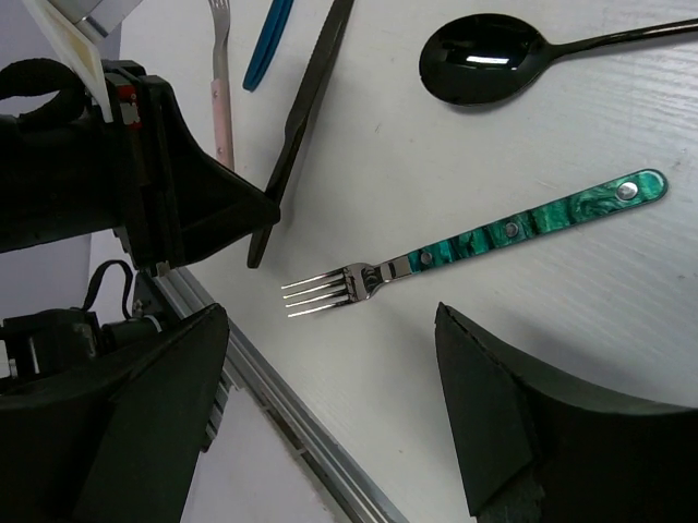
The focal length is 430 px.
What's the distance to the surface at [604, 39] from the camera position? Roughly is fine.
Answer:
about 16 centimetres
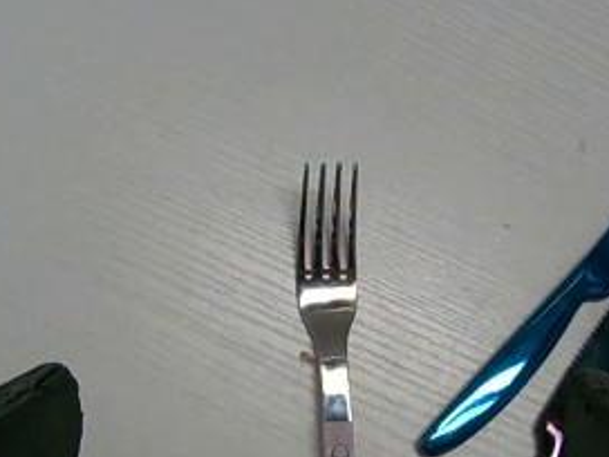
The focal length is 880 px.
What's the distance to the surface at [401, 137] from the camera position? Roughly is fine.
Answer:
about 37 centimetres
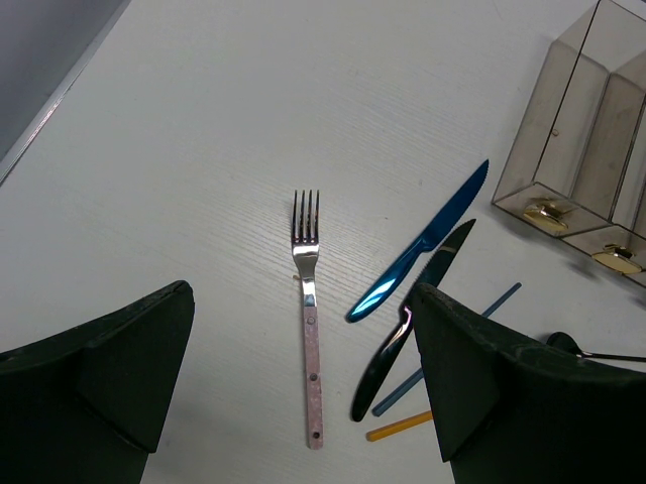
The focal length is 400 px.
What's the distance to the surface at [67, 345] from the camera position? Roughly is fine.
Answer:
about 8 centimetres
